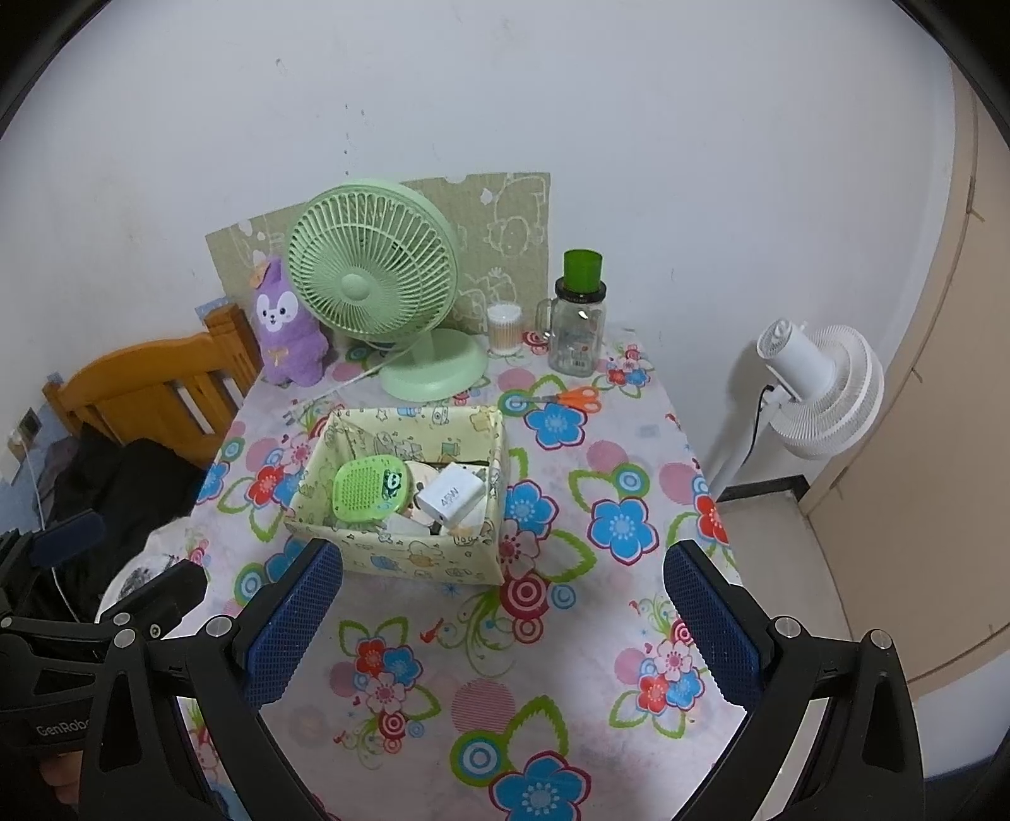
Q1. If you stood beside the camera facing the same way as the lens, which side is the white floor fan near (822, 406) on, left or right?
A1. right

Q2. If x runs from the photo's left edge rightward, is the white charger block near (447, 500)'s x minus the white floor fan near (822, 406)'s x negative?
A2. yes

Q3. Could a hand that only just wraps around the white charger block near (447, 500) manage to wrap around the green desk fan near (373, 254)?
A3. no

Q4. If told to leave out the narrower object, which of the green desk fan near (373, 254) or the white charger block near (447, 500) would you keep?
A4. the green desk fan

Q5. Taking the top-left corner as the origin, which would have the maximum y pixel coordinate, the green desk fan near (373, 254) or the white floor fan near (822, 406)?
A5. the white floor fan

Q6. Calling sorted(objects, key=lambda o: o.y) on pixel coordinates with y pointing down, which is first, the green desk fan near (373, 254) or the white floor fan near (822, 406)?
A6. the green desk fan

